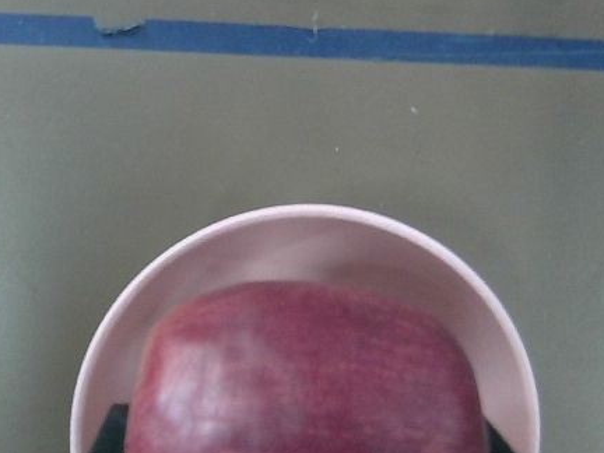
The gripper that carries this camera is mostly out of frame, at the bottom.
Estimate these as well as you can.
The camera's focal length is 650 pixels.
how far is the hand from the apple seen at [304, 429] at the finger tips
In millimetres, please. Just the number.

45

